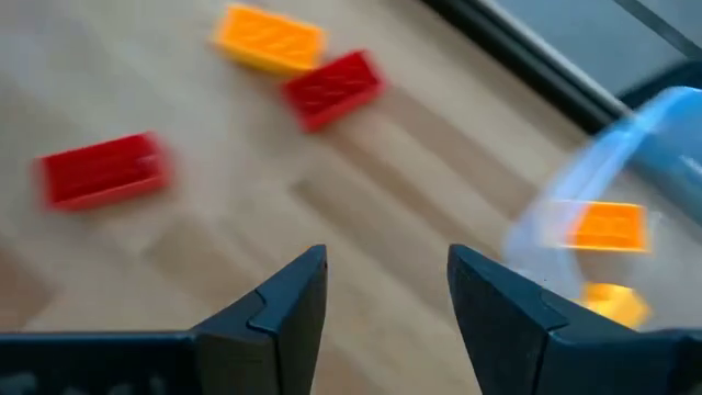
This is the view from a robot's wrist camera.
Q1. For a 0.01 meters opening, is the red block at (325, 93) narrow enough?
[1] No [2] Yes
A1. [1]

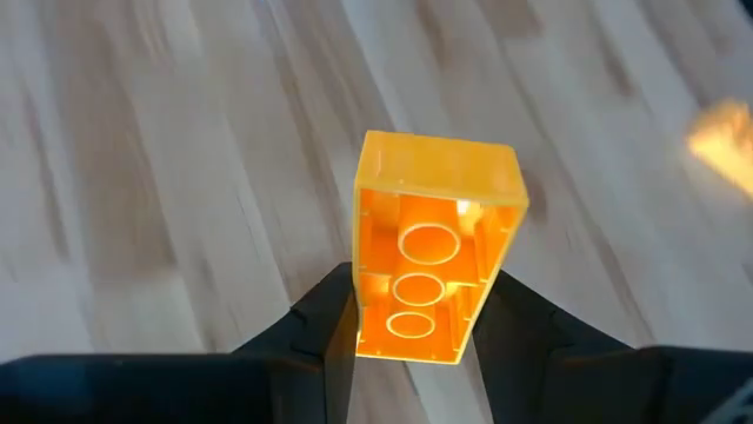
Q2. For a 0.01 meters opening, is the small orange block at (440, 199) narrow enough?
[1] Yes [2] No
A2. [2]

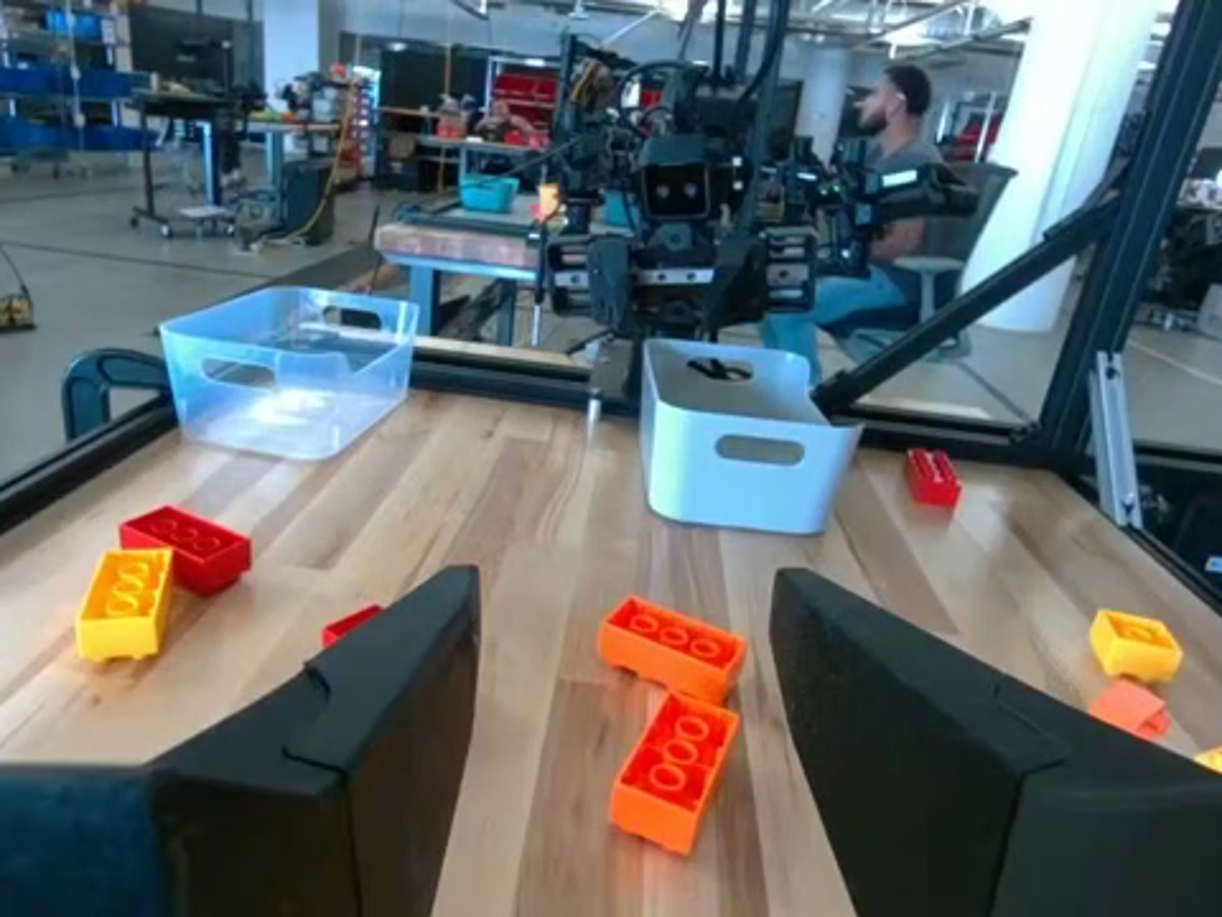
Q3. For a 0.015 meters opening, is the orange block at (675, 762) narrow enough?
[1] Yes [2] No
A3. [2]

